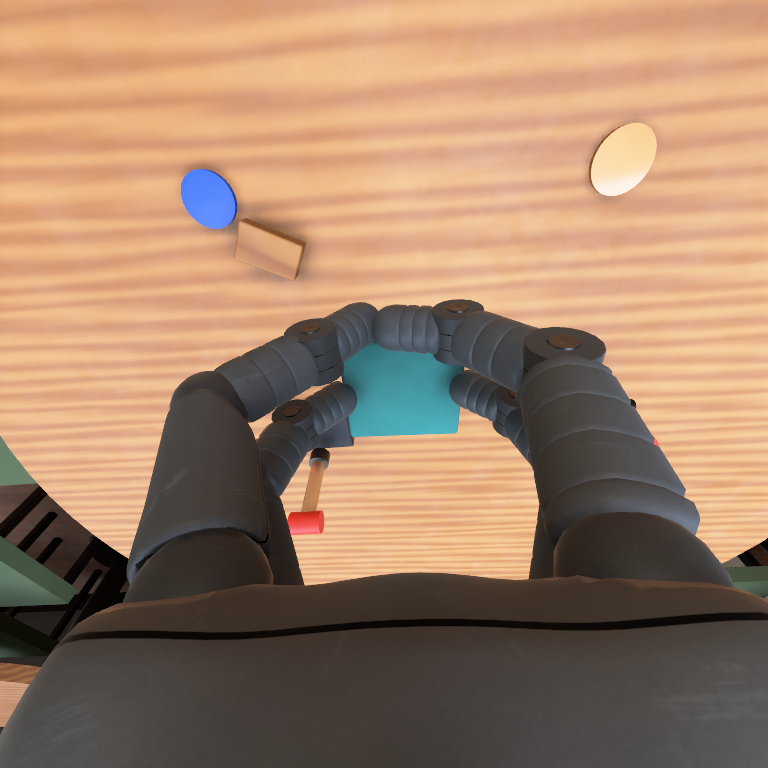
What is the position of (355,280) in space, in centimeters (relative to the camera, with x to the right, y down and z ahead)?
(-2.8, -10.1, 31.9)

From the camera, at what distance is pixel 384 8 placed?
0.215 m

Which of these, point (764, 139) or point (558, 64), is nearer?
point (558, 64)

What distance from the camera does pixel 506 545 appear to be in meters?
0.604

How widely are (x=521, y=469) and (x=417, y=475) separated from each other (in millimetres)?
153

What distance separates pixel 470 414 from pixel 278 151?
33.8cm

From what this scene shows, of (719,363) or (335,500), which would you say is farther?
(335,500)

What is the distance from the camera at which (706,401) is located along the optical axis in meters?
0.406

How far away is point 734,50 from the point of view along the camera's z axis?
226 mm

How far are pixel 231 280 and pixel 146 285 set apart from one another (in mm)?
86

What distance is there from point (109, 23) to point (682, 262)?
492 mm

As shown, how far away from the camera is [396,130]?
252 mm

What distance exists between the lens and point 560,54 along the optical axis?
8.95 inches

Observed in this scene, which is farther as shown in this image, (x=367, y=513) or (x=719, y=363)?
(x=367, y=513)

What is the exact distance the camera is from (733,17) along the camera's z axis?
0.711 feet

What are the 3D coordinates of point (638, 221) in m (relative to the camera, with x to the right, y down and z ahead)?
(0.225, -0.144, 0.288)

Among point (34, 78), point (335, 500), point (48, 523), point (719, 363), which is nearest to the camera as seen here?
point (34, 78)

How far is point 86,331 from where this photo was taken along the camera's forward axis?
35.2cm

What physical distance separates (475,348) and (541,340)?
0.056ft

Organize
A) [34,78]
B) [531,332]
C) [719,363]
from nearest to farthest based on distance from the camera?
[531,332]
[34,78]
[719,363]

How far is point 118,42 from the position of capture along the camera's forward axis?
0.225 metres

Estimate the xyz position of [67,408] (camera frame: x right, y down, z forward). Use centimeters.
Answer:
(-40.3, 3.1, 41.5)

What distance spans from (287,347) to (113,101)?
12.00 inches
